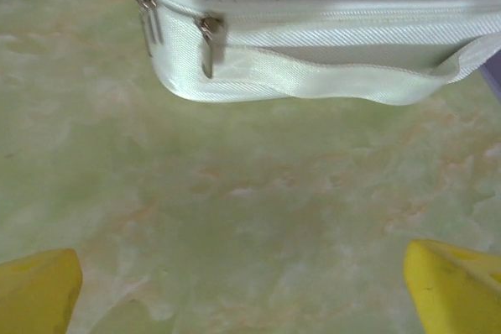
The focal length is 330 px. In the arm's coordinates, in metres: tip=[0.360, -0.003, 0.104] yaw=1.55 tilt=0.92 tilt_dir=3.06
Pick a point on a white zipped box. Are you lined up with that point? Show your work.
White zipped box: at (316, 15)
Going straight down, the gripper lands at: (227, 281)
Gap right in the image ≈ 0.039 m
Gap up in the image ≈ 0.108 m
Image right, in the arm's axes = (cos(yaw), sin(yaw)) = (cos(1.55), sin(1.55)) = (0.021, 1.000)
Image up, in the arm's axes = (-sin(yaw), cos(yaw)) = (-1.000, 0.021)
Move = gap right × image right + gap up × image up = 0.039 × (0.021, 1.000) + 0.108 × (-1.000, 0.021) = (-0.107, 0.041) m
Target = tip + move = (0.360, -0.003) + (-0.107, 0.041) = (0.253, 0.038) m
Length of the move = √((-0.107)² + 0.041²) = 0.115 m
Lined up (within 0.02 m)? 0.115 ≥ 0.02, so no
